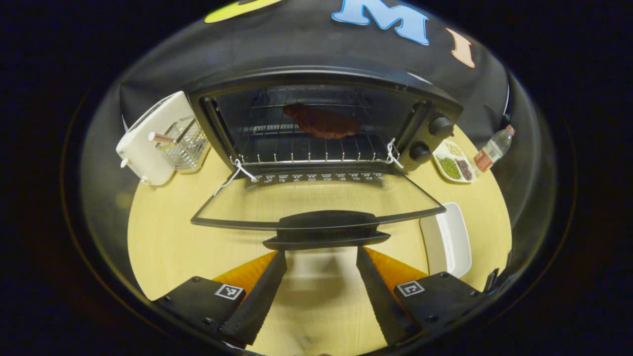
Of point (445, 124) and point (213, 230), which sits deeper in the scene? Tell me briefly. It would be point (213, 230).
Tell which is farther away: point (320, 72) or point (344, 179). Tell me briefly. I think point (344, 179).
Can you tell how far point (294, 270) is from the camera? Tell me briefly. Roughly 18 cm from the viewpoint.
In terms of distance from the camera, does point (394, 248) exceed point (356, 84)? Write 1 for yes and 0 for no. 1
